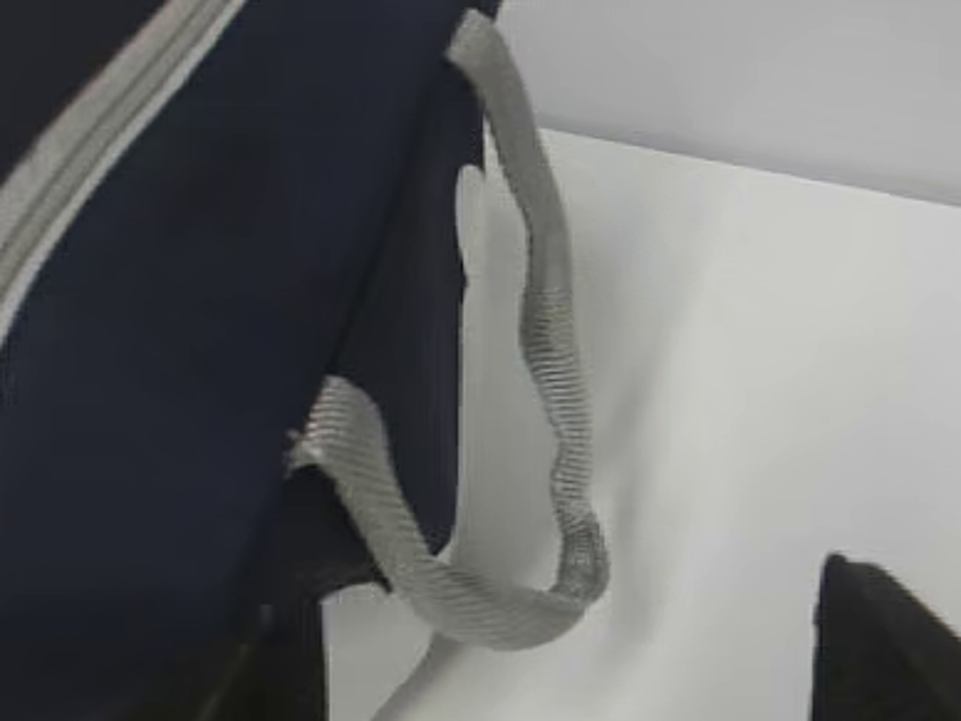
am i left of the bag located at (105,298)
True or false? Answer: False.
